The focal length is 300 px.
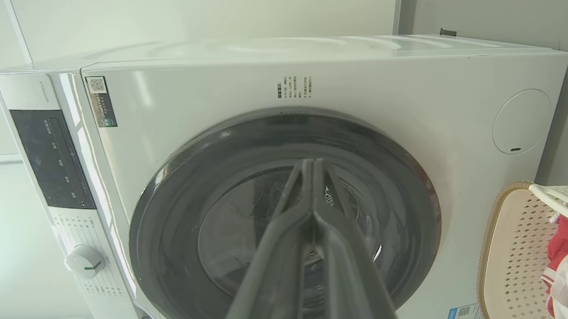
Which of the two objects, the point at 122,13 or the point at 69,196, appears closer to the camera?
the point at 69,196

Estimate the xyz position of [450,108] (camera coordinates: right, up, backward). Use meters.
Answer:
(0.255, 0.079, -0.429)

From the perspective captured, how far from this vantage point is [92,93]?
426 millimetres

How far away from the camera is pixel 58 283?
156.2cm

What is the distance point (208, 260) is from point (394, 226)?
1.091 ft

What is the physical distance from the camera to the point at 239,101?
16.69 inches

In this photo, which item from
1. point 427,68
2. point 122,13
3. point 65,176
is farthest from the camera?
point 122,13

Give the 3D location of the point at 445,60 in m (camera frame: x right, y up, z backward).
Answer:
(0.230, 0.143, -0.400)

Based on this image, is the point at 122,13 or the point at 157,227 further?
the point at 122,13

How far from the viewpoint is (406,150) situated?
45.5 cm

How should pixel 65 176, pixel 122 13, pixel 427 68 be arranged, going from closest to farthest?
pixel 427 68 → pixel 65 176 → pixel 122 13

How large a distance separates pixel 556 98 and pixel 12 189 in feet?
6.250

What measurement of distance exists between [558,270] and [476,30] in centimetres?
56.6

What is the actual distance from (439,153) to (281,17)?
783mm

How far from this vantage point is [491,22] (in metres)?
0.615

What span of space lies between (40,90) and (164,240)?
0.914 feet

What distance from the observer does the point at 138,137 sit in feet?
1.466

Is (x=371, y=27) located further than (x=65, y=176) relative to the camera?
Yes

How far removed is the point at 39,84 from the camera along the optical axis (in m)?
0.463

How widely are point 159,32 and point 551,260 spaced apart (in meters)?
1.204

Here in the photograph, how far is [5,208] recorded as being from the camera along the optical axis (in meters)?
1.433

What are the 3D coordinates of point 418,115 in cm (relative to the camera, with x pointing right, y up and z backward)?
(20.3, 6.7, -43.3)

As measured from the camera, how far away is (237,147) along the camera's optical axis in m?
0.433
